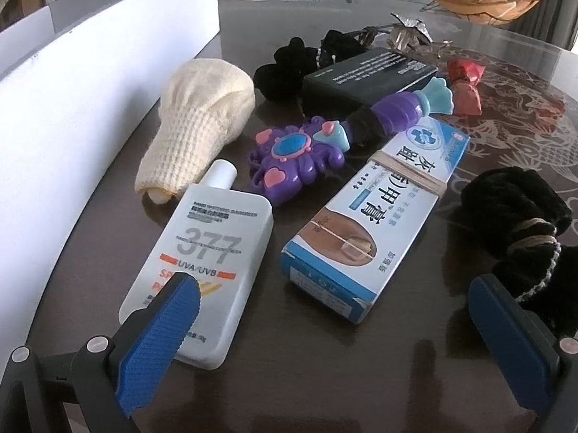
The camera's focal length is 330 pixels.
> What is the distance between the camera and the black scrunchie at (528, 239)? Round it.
Approximately 13 centimetres.
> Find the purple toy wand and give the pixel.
(333, 140)
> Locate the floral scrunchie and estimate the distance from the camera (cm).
Not in frame.
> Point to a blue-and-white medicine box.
(376, 218)
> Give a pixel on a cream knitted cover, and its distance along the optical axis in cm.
(203, 113), 20 centimetres
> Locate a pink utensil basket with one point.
Not in this picture.
